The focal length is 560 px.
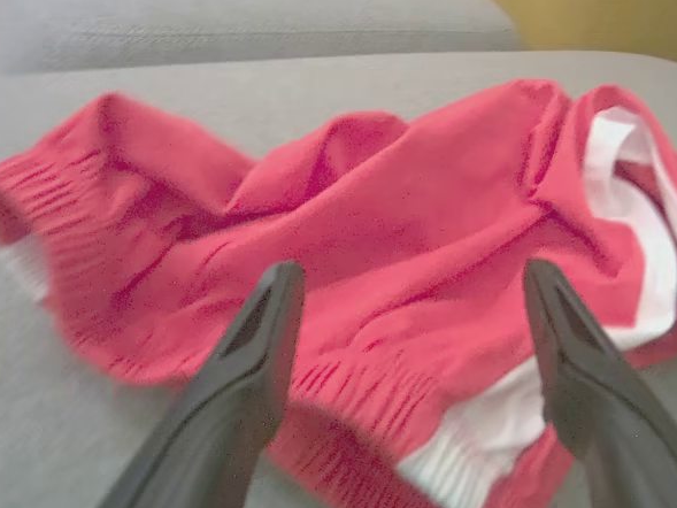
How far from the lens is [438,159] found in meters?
0.19

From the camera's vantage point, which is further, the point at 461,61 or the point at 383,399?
the point at 461,61

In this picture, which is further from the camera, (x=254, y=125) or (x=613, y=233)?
(x=254, y=125)

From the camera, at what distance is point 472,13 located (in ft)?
2.12

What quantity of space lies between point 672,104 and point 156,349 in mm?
444

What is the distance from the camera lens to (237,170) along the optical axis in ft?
0.61

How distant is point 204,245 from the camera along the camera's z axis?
0.579 feet

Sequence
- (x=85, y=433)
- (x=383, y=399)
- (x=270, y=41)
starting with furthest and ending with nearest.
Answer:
(x=270, y=41) > (x=85, y=433) > (x=383, y=399)

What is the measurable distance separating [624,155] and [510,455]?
0.416 feet

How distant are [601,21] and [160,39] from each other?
517mm

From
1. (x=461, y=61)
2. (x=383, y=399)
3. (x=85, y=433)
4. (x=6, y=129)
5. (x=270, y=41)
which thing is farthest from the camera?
(x=270, y=41)

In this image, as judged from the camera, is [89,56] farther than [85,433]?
Yes

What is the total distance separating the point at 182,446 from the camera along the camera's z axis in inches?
2.81

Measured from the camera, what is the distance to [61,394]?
6.68 inches

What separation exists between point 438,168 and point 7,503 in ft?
0.50

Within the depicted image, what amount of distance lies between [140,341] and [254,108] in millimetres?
180

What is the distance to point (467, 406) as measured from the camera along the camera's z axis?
0.429 feet

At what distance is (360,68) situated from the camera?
39.0cm

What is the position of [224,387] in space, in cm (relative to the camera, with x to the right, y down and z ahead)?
(-1.5, 1.8, 7.9)

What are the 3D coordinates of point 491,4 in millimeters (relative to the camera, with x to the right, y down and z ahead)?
(200, -328, 704)

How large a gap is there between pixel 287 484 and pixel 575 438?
3.89 inches

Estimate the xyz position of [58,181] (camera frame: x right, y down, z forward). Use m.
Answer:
(-0.075, -0.020, 0.160)

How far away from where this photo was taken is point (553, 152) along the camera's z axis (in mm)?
204
